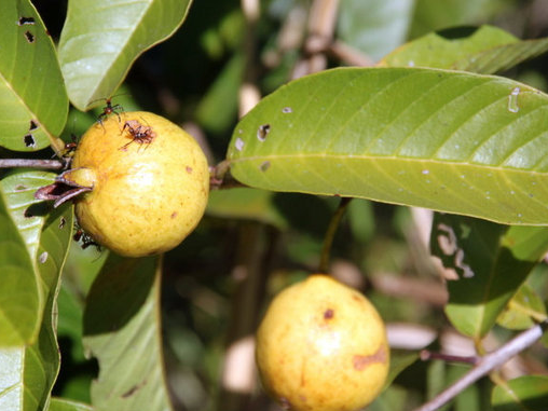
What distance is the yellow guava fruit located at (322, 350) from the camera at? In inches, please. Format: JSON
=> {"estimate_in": 12.2}
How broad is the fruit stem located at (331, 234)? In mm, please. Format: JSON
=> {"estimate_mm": 3}
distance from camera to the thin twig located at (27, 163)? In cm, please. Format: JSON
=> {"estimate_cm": 27.6}
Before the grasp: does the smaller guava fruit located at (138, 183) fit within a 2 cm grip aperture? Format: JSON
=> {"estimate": false}
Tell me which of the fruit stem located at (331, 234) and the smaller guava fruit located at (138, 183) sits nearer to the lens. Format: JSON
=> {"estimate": "smaller guava fruit"}
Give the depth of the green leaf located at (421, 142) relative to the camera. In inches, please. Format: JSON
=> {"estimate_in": 11.2}
